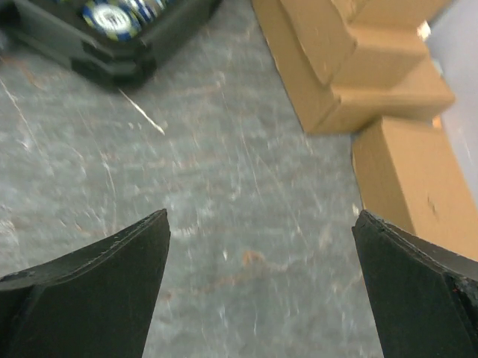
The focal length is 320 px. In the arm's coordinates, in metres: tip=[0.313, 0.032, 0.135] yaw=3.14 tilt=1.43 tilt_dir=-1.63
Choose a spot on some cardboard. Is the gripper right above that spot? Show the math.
Cardboard: at (412, 186)
Going straight down, the gripper lands at: (208, 276)
Gap right in the picture ≈ 0.173 m
Gap up in the picture ≈ 0.084 m
Picture right, in the arm's axes = (cos(yaw), sin(yaw)) = (cos(3.14), sin(3.14)) = (-1.000, 0.002)
Picture up, in the arm's axes = (-sin(yaw), cos(yaw)) = (-0.002, -1.000)
Move = gap right × picture right + gap up × picture up = 0.173 × (-1.000, 0.002) + 0.084 × (-0.002, -1.000) = (-0.173, -0.084) m
Target = tip + move = (0.313, 0.032) + (-0.173, -0.084) = (0.140, -0.052) m
Distance to move = √((-0.173)² + (-0.084)²) = 0.192 m
Lined up (within 0.02 m)? 0.192 ≥ 0.02, so no
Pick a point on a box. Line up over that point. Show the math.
Box: at (362, 56)
Going straight down, the gripper lands at: (208, 276)
Gap right in the picture ≈ 0.098 m
Gap up in the picture ≈ 0.171 m
Picture right, in the arm's axes = (cos(yaw), sin(yaw)) = (cos(3.14), sin(3.14)) = (-1.000, 0.002)
Picture up, in the arm's axes = (-sin(yaw), cos(yaw)) = (-0.002, -1.000)
Move = gap right × picture right + gap up × picture up = 0.098 × (-1.000, 0.002) + 0.171 × (-0.002, -1.000) = (-0.098, -0.171) m
Target = tip + move = (0.313, 0.032) + (-0.098, -0.171) = (0.215, -0.139) m
Distance to move = √((-0.098)² + (-0.171)²) = 0.197 m
Lined up before moving (within 0.02 m)? 0.197 ≥ 0.02, so no
